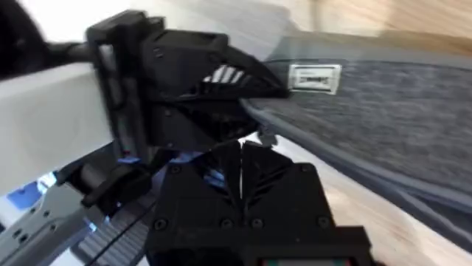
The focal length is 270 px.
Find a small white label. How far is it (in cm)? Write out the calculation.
Location: (312, 77)
Edge pixels: (289, 75), (339, 80)
Apparent span = sqrt((339 - 289)^2 + (80 - 75)^2) = 50 px
Actual span: about 3.7 cm
Depth = focal length * actual span / apparent span = 270 * 3.7 / 50 = 20.0 cm
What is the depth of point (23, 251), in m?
0.275
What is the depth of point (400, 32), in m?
0.188
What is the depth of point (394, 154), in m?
0.147
